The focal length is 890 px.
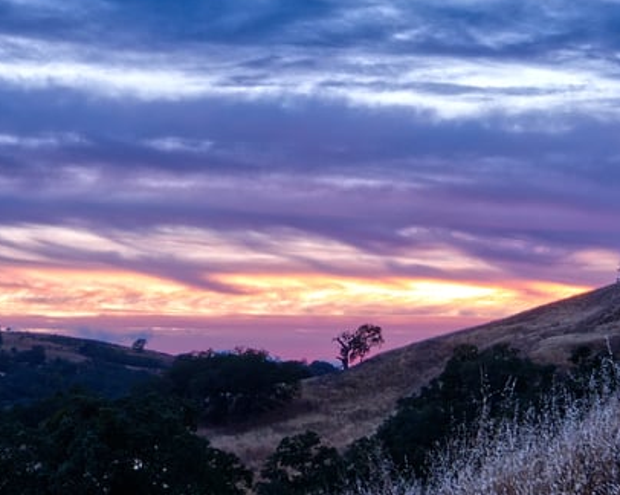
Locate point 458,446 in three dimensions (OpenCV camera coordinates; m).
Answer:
(2.76, 3.69, 16.48)

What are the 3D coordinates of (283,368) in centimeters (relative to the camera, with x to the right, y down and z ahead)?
(-164, 751, 5531)

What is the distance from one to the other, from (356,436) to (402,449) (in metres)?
17.0

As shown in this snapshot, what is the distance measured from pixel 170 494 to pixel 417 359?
45778 millimetres

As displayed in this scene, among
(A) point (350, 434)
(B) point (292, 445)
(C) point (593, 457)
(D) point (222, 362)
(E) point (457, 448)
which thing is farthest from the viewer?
(D) point (222, 362)

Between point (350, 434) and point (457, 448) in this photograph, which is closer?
point (457, 448)

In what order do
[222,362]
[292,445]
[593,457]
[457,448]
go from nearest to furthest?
[593,457] → [457,448] → [292,445] → [222,362]

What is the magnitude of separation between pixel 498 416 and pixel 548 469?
970 centimetres

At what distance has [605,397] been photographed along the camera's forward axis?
477 inches

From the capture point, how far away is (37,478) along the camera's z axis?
1663 cm

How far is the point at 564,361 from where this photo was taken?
138 ft

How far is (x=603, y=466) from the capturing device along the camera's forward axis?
7.49 metres

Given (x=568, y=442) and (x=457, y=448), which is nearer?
(x=568, y=442)

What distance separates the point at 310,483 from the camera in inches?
870

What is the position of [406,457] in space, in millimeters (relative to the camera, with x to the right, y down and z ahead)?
(2518, 5445, 23115)

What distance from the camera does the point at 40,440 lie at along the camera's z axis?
17.4 m

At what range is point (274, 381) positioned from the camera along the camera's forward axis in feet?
178

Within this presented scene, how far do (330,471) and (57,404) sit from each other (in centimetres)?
719

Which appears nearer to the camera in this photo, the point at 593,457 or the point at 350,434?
the point at 593,457

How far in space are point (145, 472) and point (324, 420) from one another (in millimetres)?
33384

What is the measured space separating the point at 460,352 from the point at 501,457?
27.4 m

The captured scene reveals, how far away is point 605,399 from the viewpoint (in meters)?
12.1

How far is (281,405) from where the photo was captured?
2118 inches
